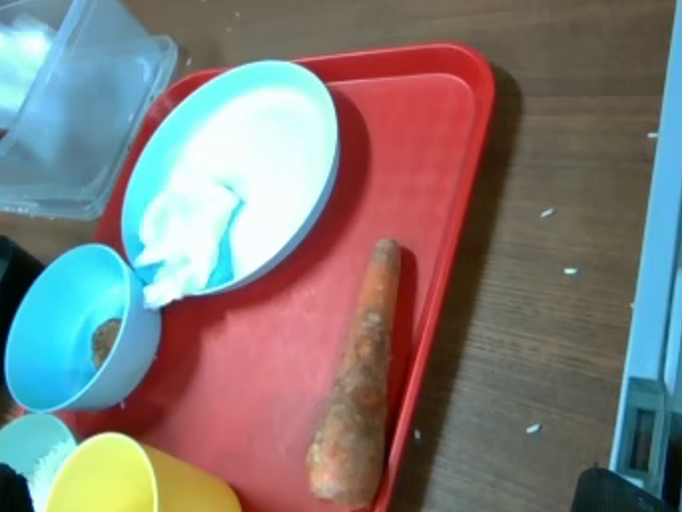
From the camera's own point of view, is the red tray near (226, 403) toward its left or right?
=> left
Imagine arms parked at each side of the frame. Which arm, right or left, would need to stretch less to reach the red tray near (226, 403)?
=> left
